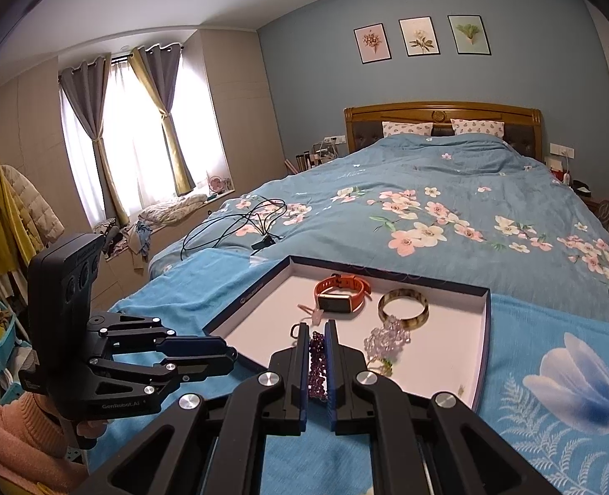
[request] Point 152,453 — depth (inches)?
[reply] From the lens, point 152,453 is about 1.7 inches away.
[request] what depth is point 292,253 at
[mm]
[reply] Point 292,253 is at a depth of 605 millimetres.
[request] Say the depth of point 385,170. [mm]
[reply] In this image, the depth of point 385,170 is roughly 1079 millimetres.
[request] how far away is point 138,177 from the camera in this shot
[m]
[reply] The z-distance from the camera to point 138,177 is 2.044 metres.
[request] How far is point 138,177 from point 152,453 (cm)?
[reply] A straight line from point 138,177 to point 152,453 would be 265.9 centimetres long.
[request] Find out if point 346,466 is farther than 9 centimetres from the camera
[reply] Yes.
